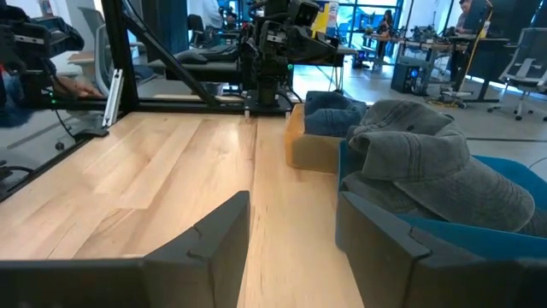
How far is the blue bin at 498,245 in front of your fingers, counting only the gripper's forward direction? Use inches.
5.0in.
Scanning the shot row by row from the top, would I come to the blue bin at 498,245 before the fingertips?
No.
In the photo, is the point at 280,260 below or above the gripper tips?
Below.
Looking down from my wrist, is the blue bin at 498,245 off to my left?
No.
